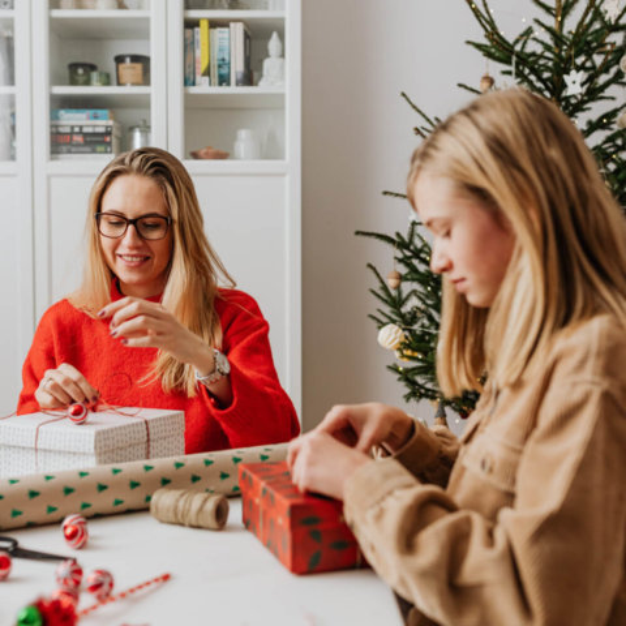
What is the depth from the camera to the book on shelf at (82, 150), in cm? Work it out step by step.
Opposite edges: (50, 150), (113, 149)
Real span across the view: about 23.3 cm
Span in the image = sqrt((113 - 50)^2 + (150 - 149)^2) = 63 px
Focal length: about 750 px
Distance = focal length * real span / span in the image = 750 * 23.3 / 63 = 277.4 cm
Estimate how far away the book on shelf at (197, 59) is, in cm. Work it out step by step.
Opposite edges: (197, 26), (197, 85)
Real span across the view: about 21.7 cm
Span in the image = 85 - 26 = 59 px
Distance = focal length * real span / span in the image = 750 * 21.7 / 59 = 275.8 cm
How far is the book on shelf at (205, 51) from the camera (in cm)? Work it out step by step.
Opposite edges: (205, 18), (204, 84)
Real span across the view: about 24.3 cm
Span in the image = sqrt((205 - 204)^2 + (84 - 18)^2) = 66 px
Distance = focal length * real span / span in the image = 750 * 24.3 / 66 = 276.1 cm
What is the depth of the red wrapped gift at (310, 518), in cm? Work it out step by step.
Opposite edges: (242, 464), (348, 570)
Real span across the view: about 15.2 cm
Span in the image = sqrt((348 - 242)^2 + (570 - 464)^2) = 150 px
Distance = focal length * real span / span in the image = 750 * 15.2 / 150 = 76.0 cm
